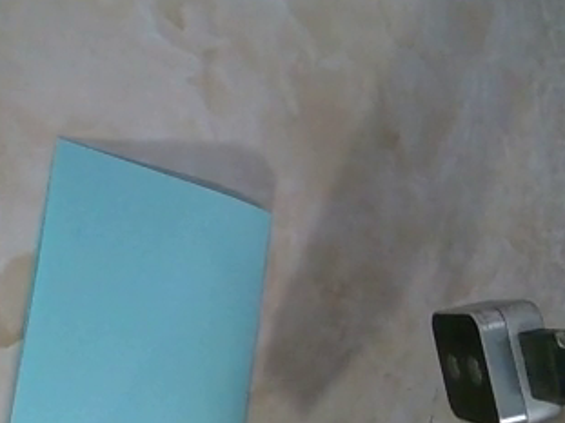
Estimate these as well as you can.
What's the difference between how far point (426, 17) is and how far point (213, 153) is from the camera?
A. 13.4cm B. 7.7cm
A

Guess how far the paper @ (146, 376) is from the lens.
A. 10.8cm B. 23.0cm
B

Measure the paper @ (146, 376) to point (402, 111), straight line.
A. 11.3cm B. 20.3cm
B

